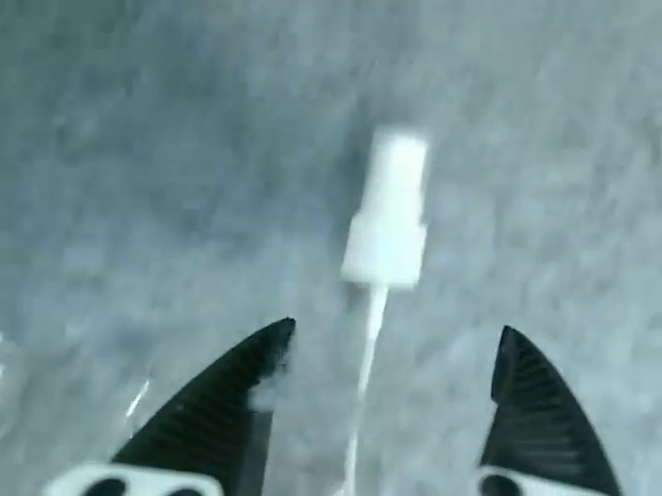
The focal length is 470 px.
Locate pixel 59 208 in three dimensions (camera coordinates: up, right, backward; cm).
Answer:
(1.2, -8.5, -14.0)

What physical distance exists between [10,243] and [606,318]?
7.53 inches

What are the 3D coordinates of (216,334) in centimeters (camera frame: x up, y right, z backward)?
(-2.8, -4.1, -15.2)

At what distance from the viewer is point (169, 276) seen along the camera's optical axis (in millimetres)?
146

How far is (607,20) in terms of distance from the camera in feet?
0.44

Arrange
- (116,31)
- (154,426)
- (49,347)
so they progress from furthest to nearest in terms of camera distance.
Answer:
(49,347), (116,31), (154,426)

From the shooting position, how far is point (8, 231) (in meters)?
0.14

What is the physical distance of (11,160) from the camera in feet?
0.45

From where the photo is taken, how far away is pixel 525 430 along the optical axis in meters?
0.09

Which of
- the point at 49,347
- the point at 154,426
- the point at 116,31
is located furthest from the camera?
the point at 49,347

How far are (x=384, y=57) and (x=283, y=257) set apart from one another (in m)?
0.07

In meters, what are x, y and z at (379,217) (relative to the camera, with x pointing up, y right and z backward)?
(0.010, 0.011, -0.145)

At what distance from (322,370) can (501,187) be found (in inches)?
3.26

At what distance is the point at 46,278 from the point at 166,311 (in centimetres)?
3.7

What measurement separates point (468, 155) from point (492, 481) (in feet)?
0.31

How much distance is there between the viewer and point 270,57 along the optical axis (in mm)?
132

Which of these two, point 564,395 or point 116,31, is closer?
point 564,395

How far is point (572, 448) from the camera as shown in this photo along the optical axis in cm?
8.0

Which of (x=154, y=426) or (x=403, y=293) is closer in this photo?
(x=154, y=426)

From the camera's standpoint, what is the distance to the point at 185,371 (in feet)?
0.51

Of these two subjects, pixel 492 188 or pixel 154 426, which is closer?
pixel 154 426

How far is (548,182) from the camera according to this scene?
14.5 centimetres

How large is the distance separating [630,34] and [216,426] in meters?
0.15
